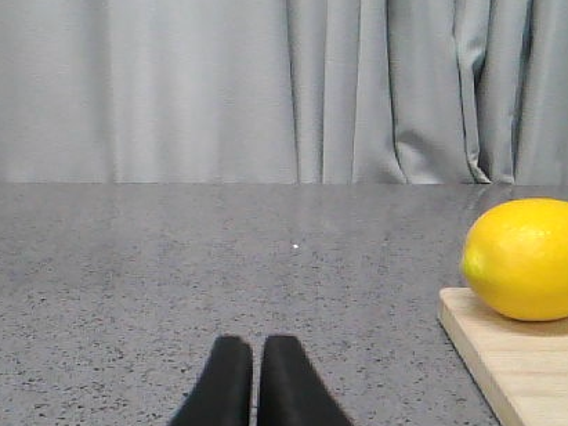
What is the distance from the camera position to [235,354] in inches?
4.16

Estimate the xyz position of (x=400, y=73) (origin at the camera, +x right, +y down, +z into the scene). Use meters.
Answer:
(0.121, -0.146, 0.716)

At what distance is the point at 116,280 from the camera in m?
0.469

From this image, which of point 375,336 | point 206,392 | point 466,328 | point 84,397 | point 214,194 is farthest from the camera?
point 214,194

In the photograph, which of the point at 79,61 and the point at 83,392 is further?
the point at 79,61

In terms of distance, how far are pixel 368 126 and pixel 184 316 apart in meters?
0.368

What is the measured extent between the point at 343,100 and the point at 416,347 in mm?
379

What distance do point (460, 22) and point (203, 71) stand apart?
26.2 cm

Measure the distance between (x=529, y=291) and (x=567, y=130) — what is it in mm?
459

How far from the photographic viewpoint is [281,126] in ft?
2.362

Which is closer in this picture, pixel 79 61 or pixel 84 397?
pixel 84 397

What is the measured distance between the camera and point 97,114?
71.0cm

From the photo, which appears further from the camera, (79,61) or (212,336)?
(79,61)

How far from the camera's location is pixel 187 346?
381mm

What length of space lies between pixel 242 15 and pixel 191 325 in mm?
385

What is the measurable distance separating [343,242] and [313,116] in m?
0.215

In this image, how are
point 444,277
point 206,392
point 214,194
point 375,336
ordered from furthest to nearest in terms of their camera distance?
point 214,194 → point 444,277 → point 375,336 → point 206,392

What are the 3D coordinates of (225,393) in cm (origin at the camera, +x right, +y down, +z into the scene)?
(-0.8, 2.4, 9.2)

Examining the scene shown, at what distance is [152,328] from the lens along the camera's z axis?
40.2 cm

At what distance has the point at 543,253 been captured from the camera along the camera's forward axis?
0.347 metres

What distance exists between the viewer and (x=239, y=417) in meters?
0.089

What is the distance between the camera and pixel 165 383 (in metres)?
0.342

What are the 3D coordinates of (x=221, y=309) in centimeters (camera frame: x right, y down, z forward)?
(-3.9, 6.0, 42.9)
